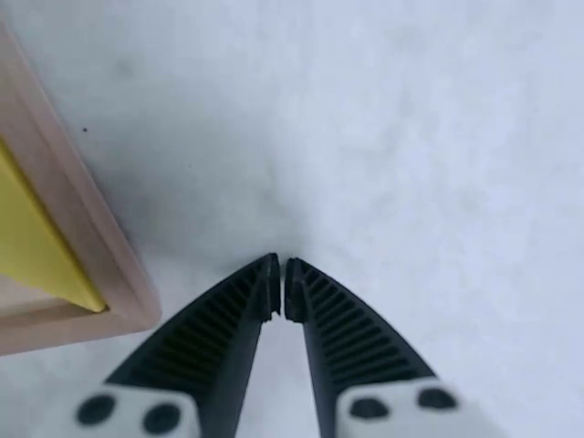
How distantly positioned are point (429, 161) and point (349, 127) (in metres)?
0.023

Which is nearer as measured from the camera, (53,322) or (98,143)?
(98,143)

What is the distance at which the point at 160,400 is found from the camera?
7.3 cm

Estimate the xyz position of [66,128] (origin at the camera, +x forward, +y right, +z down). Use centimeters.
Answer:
(10.3, -5.9, -2.3)

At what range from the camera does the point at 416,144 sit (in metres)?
0.105

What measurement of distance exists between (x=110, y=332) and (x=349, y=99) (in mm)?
100

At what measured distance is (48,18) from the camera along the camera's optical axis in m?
0.088

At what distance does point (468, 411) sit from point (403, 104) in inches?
2.66

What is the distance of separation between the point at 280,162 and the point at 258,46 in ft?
0.093

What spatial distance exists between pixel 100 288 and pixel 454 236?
0.336 feet

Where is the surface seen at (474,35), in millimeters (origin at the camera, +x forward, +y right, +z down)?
(92, 38, -41)

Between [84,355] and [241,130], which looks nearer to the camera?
[241,130]

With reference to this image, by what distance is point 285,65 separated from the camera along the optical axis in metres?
0.095

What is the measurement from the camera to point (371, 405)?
74 mm

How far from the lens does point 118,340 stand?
0.132 metres

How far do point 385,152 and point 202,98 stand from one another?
4.7cm

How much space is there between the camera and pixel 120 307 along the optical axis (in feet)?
0.401

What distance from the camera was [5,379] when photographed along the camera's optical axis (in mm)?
144

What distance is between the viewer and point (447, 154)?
106mm

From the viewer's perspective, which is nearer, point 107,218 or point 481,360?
point 107,218

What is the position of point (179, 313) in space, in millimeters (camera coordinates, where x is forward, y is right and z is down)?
(98, -29, 22)
